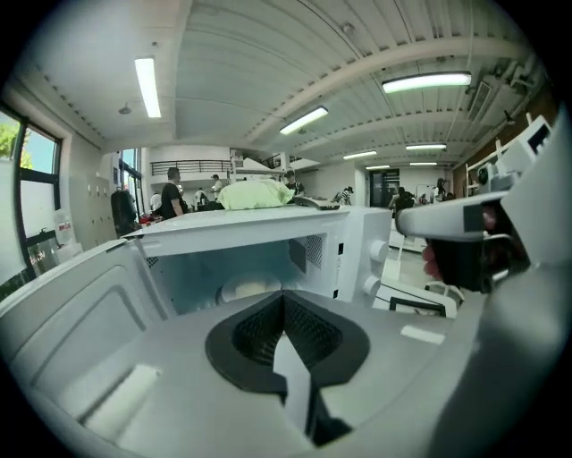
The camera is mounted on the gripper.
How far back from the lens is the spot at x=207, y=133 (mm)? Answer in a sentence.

The distance between the lens and the spot at x=207, y=133 is 2668 millimeters.

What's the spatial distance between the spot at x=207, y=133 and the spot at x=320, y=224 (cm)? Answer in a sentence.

The spot at x=207, y=133 and the spot at x=320, y=224 are 388.3 centimeters apart.

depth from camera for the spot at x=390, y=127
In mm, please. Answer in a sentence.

Seen from the camera, the spot at x=390, y=127 lies at a depth of 2382 millimeters.

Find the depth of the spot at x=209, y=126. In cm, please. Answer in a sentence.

Looking through the camera, the spot at x=209, y=126 is about 238.0 centimeters away.

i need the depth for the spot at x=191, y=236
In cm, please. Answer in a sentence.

In this image, the depth of the spot at x=191, y=236 is roughly 15.3 centimeters.

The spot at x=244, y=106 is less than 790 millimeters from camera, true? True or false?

False.

